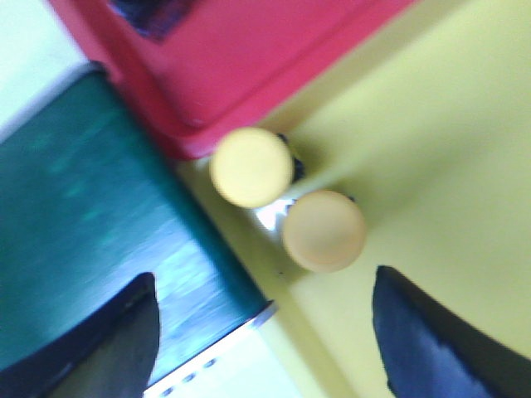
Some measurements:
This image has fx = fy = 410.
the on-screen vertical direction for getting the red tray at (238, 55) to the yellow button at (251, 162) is down
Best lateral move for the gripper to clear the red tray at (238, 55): right.
